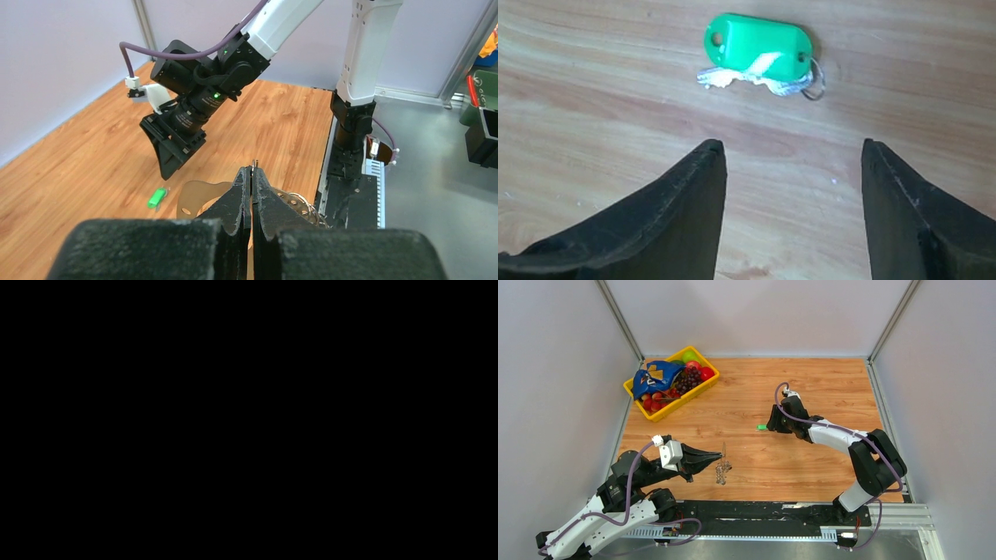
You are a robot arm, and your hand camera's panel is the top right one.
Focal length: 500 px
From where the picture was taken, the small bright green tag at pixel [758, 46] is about 7.6 inches away.
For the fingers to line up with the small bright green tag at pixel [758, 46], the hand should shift 0.3 inches to the left.
